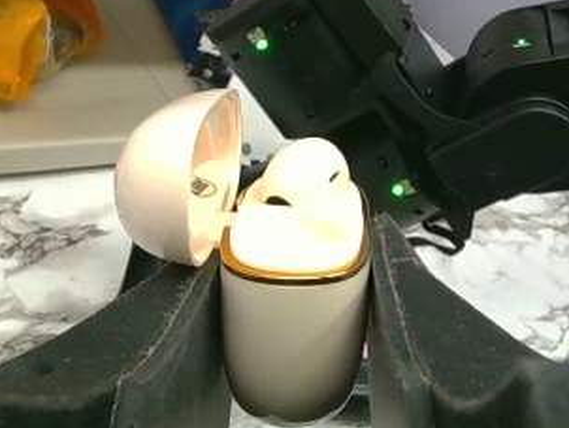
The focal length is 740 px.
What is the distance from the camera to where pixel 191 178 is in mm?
108

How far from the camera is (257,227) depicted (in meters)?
0.116

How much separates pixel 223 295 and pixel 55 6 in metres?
0.495

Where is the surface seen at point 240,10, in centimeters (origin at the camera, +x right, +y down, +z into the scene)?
(-1.7, -8.0, 28.4)

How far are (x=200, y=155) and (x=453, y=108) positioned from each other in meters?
0.197

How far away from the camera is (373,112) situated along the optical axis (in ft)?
0.957

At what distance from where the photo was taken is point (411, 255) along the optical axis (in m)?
0.121

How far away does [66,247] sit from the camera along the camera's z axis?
480 millimetres

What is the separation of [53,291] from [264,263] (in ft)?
1.222

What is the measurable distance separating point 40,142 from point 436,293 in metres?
0.443

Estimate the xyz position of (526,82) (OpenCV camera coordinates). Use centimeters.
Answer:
(8.8, -4.8, 26.0)

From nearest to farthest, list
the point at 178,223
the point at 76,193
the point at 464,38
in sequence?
the point at 178,223 → the point at 76,193 → the point at 464,38

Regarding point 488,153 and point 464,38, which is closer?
point 488,153

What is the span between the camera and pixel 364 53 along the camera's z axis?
0.282 m

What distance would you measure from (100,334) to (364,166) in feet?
0.730

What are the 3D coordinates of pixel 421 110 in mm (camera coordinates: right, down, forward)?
(52, -39, 276)

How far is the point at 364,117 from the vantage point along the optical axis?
295mm

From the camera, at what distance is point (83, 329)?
0.305 ft

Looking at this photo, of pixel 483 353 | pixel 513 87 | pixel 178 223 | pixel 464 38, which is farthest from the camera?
pixel 464 38

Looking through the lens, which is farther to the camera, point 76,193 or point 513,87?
point 76,193

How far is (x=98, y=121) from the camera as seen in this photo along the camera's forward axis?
21.18 inches

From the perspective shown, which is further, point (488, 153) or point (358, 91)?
point (358, 91)

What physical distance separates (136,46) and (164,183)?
0.555m
